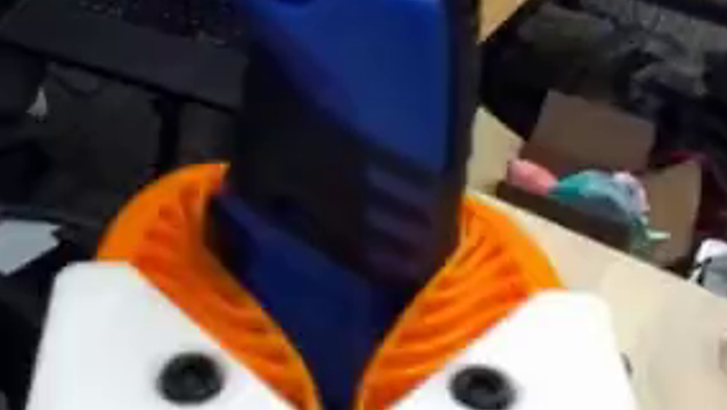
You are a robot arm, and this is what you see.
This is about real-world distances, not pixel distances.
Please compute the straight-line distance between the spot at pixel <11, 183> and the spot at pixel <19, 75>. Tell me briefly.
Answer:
Straight line: 36 cm.
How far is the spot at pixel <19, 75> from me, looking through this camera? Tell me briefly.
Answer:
Close to 174 cm.
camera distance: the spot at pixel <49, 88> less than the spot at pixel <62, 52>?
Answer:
No.
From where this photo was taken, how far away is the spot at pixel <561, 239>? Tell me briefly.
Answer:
That's 90 cm.
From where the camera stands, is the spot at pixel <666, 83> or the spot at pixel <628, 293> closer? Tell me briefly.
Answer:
That would be the spot at pixel <628, 293>.
